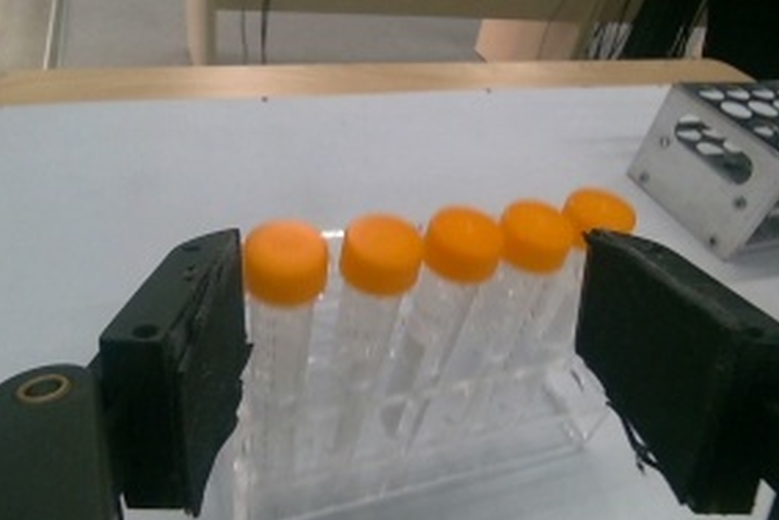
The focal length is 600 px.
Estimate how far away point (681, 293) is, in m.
0.082
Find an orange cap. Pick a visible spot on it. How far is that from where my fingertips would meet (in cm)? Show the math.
Where the fingertips would meet: at (406, 298), depth ≈ 11.2 cm
Orange cap: at (284, 248), depth ≈ 14.5 cm
Ahead = object depth - fingertip depth = 14.5 - 11.2 = 3.3 cm
Right of the fingertips ≈ -2.6 cm
Down from the fingertips ≈ -1.0 cm
Total distance = sqrt(ahead^2 + right^2 + down^2) = sqrt(3.3^2 + (-2.6)^2 + (-1.0)^2) = 4.3 cm
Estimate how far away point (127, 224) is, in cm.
32.4
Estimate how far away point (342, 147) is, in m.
0.416
